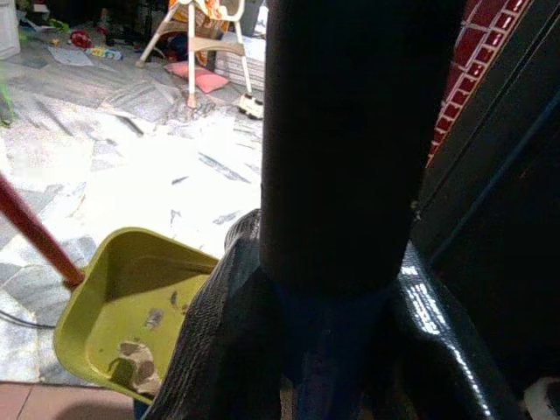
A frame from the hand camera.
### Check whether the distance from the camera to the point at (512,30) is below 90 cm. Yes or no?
Yes

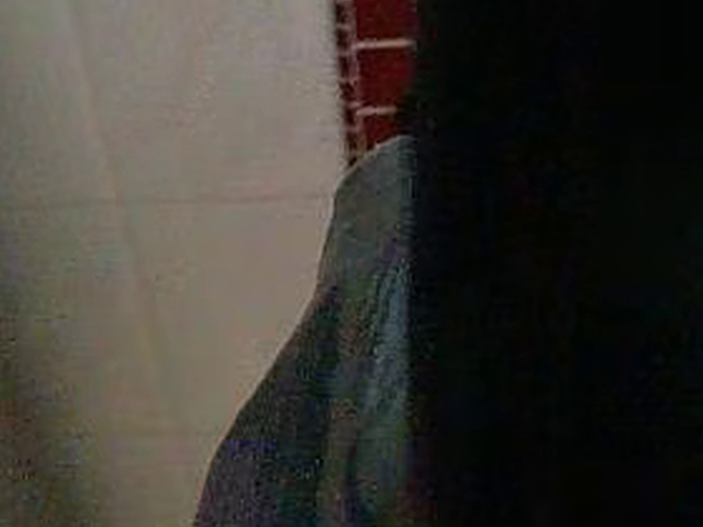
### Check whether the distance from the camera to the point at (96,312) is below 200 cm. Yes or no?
Yes

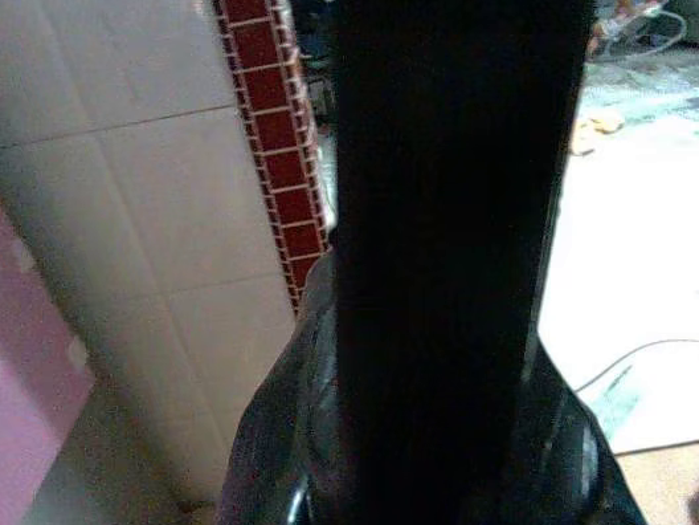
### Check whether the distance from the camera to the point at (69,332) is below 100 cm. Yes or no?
Yes

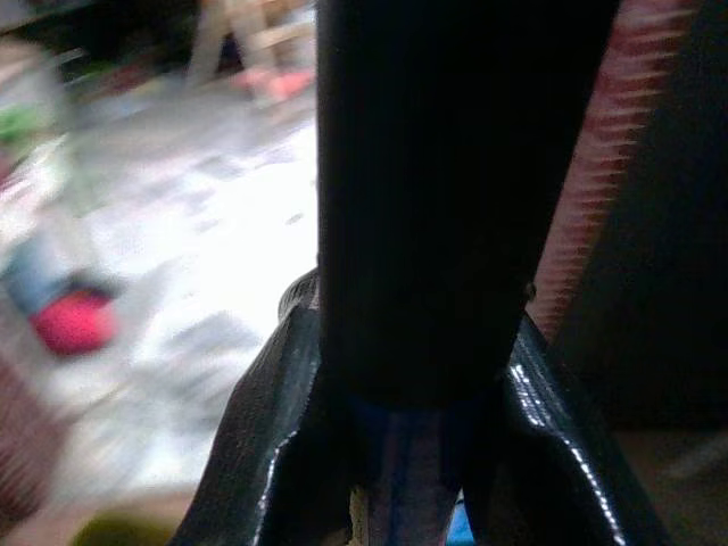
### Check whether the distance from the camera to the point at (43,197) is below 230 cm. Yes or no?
Yes

